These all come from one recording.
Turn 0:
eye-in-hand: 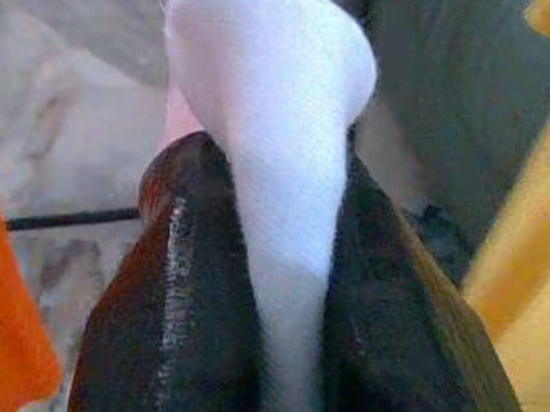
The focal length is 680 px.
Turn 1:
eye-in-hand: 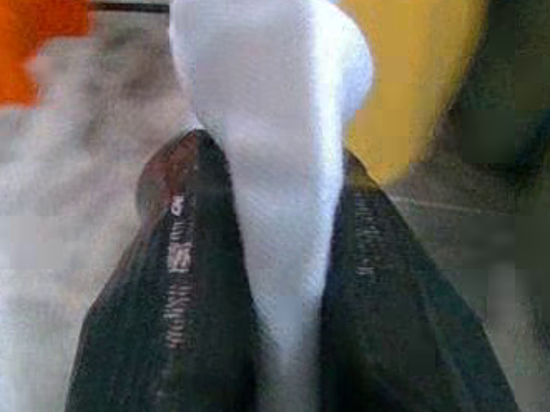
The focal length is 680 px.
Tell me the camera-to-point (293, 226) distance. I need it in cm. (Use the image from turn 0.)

7

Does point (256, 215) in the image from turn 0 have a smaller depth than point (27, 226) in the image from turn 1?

Yes.

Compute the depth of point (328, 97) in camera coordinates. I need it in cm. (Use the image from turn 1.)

7

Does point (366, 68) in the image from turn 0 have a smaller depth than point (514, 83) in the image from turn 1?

Yes.

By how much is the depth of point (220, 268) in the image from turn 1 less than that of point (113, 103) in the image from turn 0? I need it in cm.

97

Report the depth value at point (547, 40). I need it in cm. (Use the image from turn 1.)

89

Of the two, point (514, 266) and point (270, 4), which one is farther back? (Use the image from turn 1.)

point (514, 266)

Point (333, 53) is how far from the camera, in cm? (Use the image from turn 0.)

7

